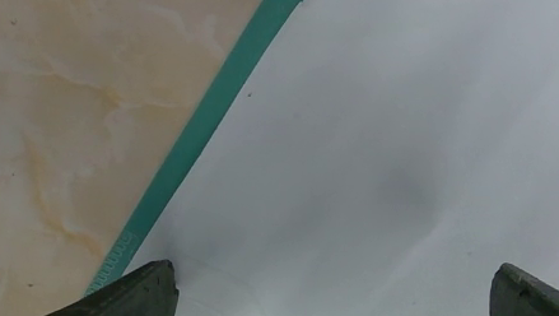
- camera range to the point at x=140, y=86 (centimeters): 14.4
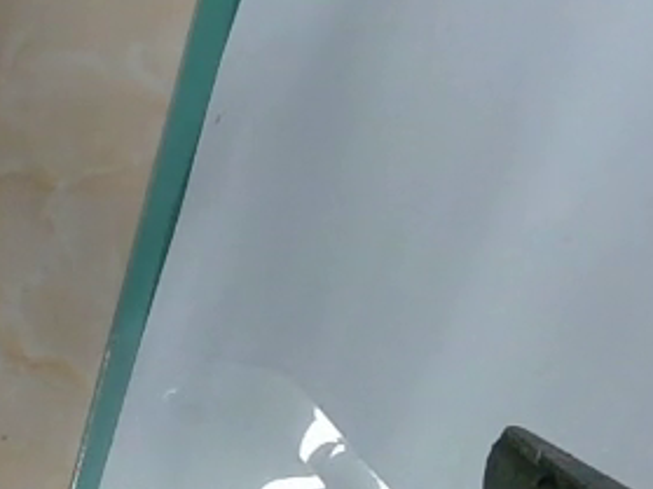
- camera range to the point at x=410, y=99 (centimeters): 22.4
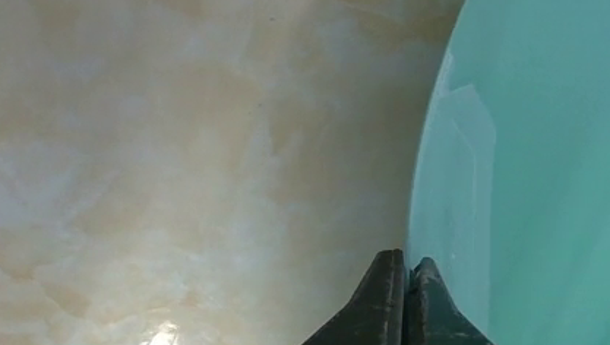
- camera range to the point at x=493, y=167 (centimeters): 22.0
